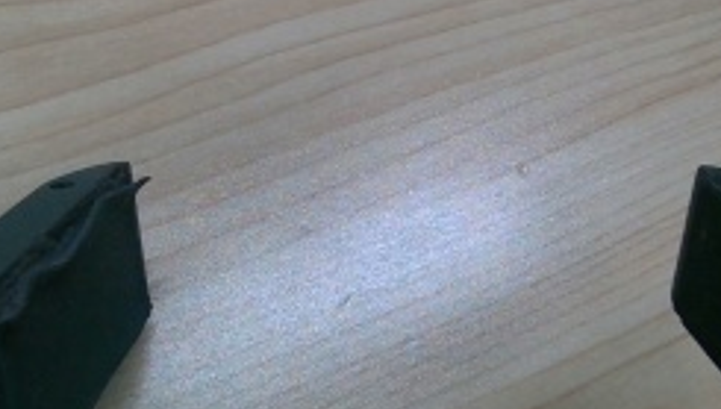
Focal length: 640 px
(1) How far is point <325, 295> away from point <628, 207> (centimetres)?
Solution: 7.1 centimetres
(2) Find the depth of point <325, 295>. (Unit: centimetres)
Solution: 11.3 centimetres
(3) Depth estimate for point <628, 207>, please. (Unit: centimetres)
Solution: 13.8 centimetres
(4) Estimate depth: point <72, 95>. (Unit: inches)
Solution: 4.8 inches
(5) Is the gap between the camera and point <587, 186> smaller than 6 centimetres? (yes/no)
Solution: no
